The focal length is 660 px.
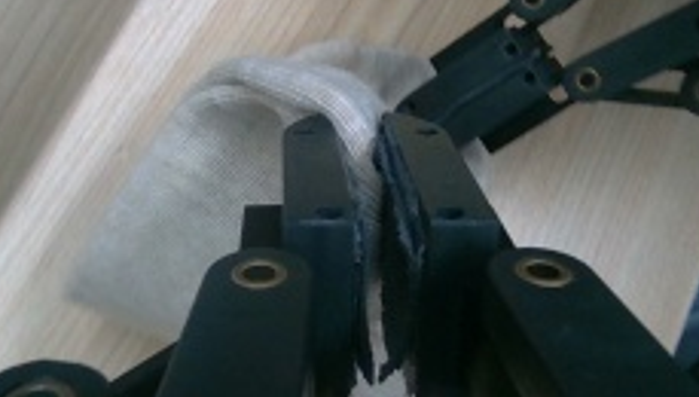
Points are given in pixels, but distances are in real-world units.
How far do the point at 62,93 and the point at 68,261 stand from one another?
0.042m

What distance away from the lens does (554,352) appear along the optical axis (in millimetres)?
64

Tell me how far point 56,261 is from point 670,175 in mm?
172

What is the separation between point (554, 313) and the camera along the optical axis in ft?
0.230

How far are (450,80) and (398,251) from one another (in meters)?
0.068

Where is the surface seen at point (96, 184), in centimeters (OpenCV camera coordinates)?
(-6.4, -0.3, 16.2)

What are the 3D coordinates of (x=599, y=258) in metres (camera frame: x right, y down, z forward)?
(0.070, 0.017, 0.191)

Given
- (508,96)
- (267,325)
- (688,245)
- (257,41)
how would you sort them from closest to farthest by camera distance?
(267,325) < (508,96) < (257,41) < (688,245)

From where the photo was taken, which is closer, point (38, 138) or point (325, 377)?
point (325, 377)

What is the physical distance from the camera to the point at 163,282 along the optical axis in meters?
0.156

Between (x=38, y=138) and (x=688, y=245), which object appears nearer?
(x=38, y=138)

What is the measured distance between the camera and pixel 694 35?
0.127 m

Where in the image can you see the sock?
[276,142]

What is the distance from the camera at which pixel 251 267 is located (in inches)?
3.07

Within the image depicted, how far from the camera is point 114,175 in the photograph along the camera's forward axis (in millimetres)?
163

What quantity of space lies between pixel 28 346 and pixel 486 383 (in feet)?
0.387

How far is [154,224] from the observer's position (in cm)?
15.5

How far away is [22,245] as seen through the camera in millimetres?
156
